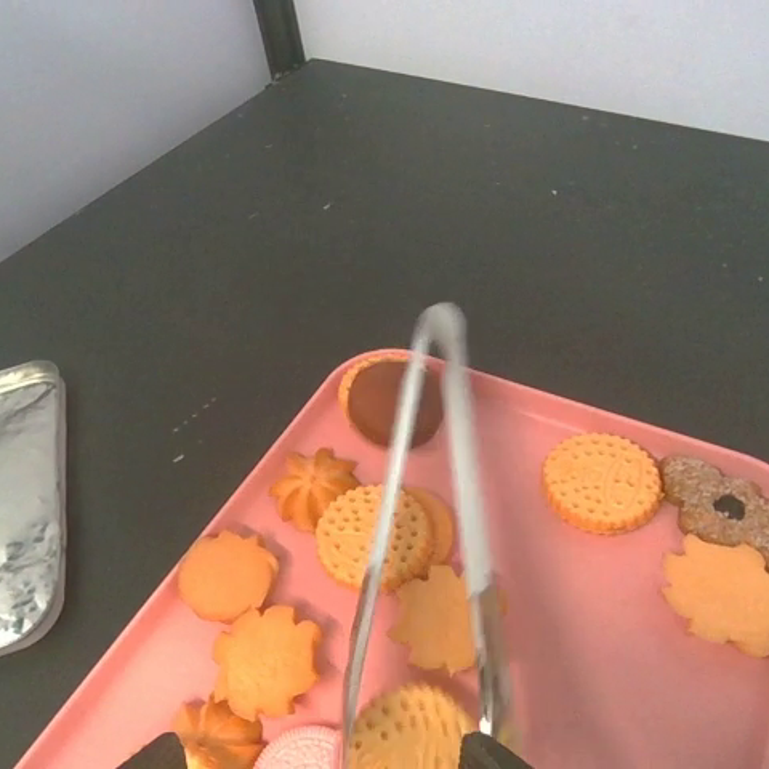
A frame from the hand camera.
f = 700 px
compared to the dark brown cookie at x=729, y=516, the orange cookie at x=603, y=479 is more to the left in this shot.
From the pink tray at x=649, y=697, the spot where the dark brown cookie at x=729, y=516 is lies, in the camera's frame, 4.7 cm right, 5.7 cm up and 3.1 cm forward.
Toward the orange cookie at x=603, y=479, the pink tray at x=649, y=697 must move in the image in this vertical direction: up.
